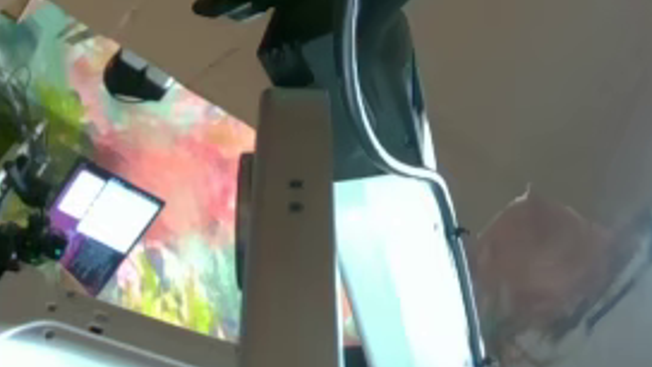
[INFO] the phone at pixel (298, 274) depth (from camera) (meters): 0.09
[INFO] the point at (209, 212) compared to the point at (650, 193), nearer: point at (650, 193)
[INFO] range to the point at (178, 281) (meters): 2.73
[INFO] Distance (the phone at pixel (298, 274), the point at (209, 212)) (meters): 2.57
